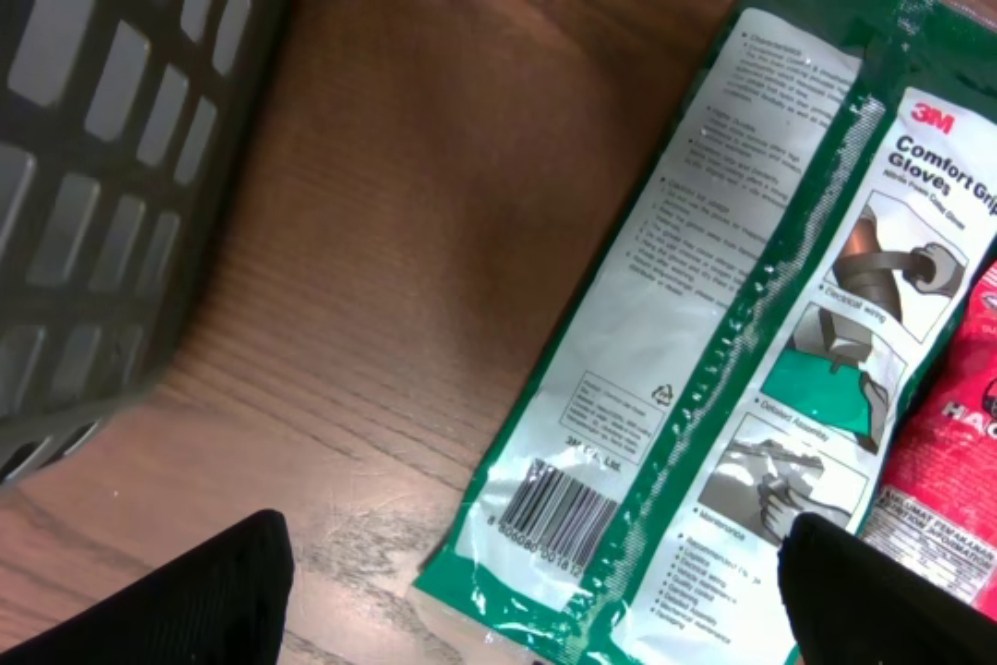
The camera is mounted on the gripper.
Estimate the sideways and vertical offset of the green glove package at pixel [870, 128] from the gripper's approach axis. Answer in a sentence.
The in-plane displacement from the gripper axis to the green glove package at pixel [870, 128] amounts to 12.8 centimeters right and 4.5 centimeters up.
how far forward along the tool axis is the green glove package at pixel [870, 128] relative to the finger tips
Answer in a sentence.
For the fingertips to be even with the green glove package at pixel [870, 128], the arm must advance 16.3 centimeters.
